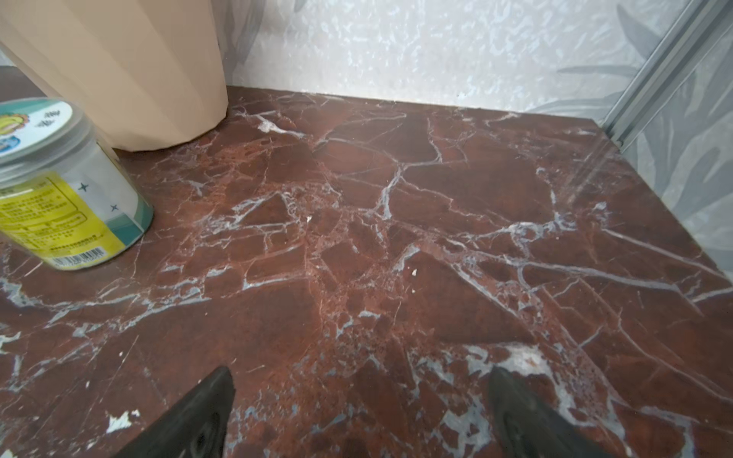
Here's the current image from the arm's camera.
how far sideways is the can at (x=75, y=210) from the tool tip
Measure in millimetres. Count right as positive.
-191
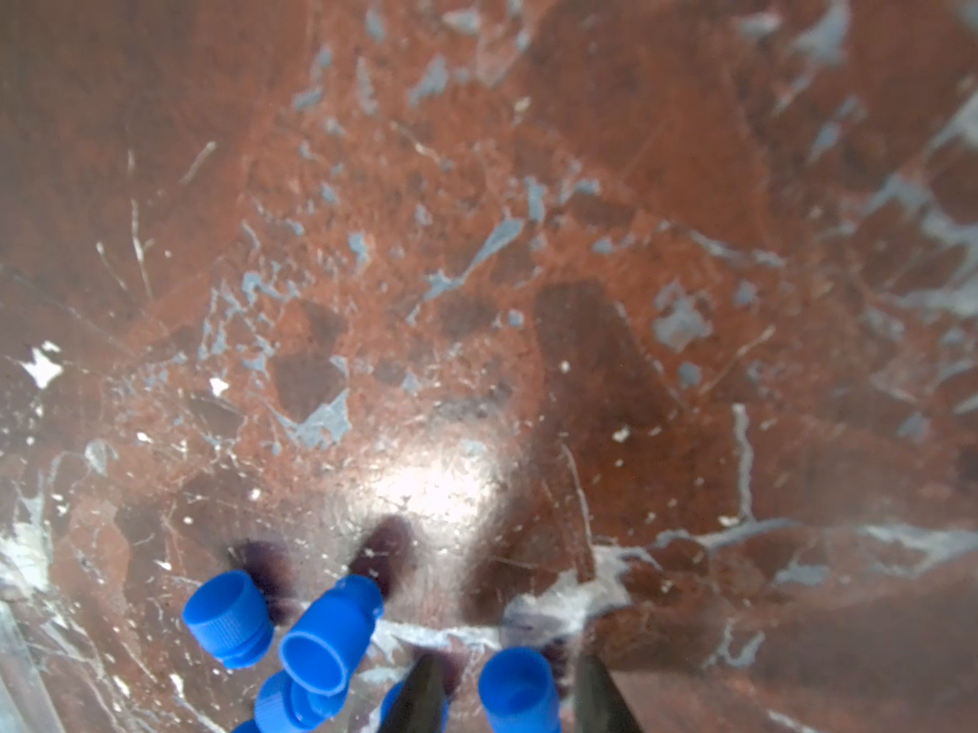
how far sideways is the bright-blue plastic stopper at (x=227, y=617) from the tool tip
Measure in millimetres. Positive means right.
-65
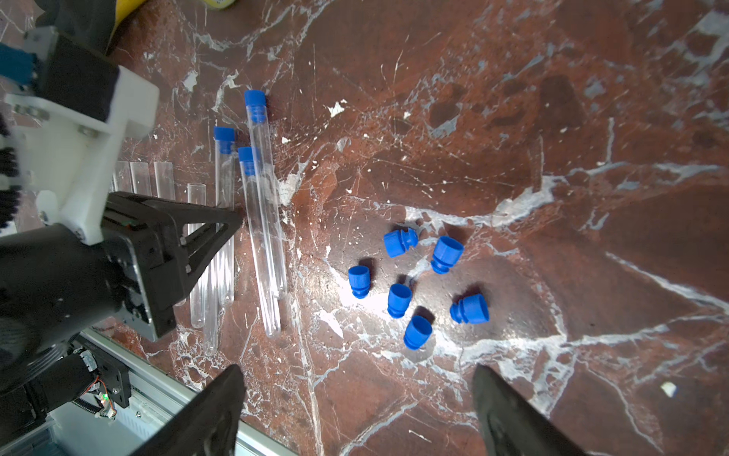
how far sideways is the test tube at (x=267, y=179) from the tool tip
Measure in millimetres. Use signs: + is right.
-77
